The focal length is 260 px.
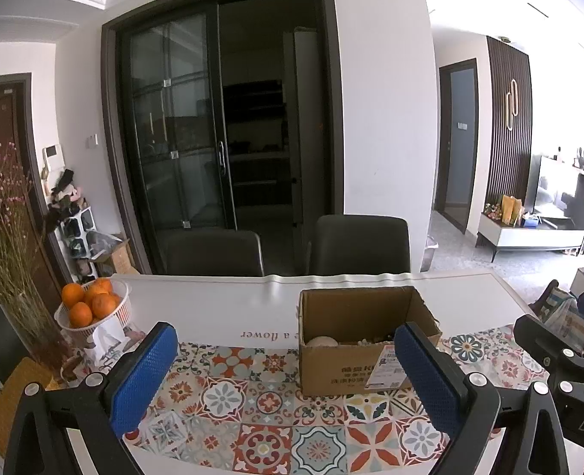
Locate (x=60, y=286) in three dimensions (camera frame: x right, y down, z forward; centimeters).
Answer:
(-195.9, 38.9, 155.8)

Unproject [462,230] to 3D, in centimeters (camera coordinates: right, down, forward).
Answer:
(214.2, -11.0, 281.1)

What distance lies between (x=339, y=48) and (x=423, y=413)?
161.2 cm

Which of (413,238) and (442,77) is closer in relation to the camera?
(413,238)

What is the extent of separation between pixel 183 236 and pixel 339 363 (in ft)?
2.396

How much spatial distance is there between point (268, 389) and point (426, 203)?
5.029ft

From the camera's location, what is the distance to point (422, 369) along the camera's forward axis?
0.082m

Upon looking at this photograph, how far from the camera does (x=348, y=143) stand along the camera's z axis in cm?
142.2

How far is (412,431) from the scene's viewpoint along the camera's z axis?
13.18 inches

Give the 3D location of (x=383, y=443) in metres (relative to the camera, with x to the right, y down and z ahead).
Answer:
(0.159, 0.346, 0.324)

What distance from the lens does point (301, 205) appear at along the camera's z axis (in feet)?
6.053

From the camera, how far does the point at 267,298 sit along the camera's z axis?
726 millimetres

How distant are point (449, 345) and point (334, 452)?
1.213 feet

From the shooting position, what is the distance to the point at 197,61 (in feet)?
4.344

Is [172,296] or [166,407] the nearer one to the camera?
[166,407]

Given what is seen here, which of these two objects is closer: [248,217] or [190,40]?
[190,40]

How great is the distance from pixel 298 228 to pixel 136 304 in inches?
54.64

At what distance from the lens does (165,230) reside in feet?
6.106

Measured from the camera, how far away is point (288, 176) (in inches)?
133.54

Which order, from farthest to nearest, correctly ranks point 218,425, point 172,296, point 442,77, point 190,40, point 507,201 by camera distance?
point 442,77, point 507,201, point 190,40, point 172,296, point 218,425

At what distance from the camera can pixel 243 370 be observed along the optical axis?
1.631 ft

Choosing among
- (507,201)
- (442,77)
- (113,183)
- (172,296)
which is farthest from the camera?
(442,77)

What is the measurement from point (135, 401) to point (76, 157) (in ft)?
7.324
